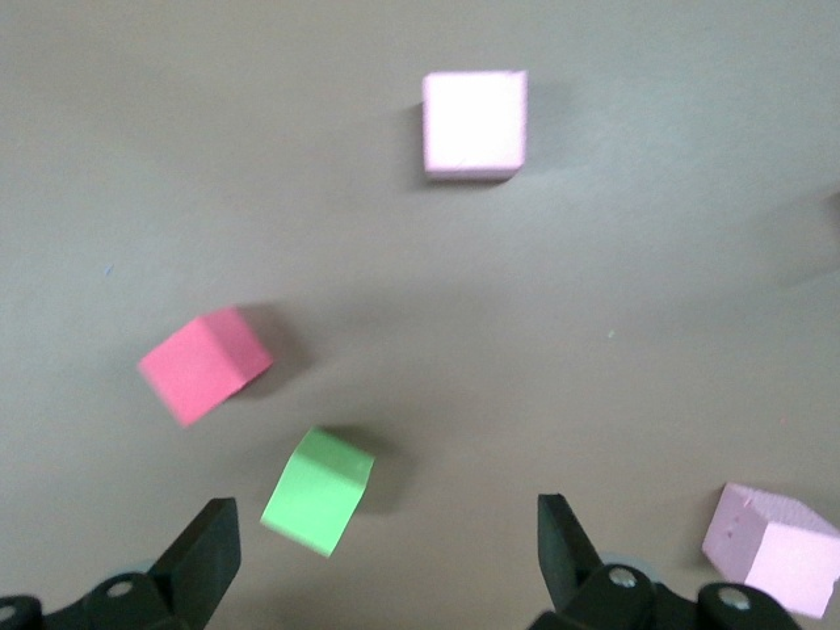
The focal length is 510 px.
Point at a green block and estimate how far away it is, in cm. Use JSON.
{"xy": [322, 484], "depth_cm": 37.7}
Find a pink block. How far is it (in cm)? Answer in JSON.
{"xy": [214, 355], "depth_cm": 36.7}
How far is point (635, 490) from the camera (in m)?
0.418
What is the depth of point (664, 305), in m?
0.394
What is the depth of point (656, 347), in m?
0.399
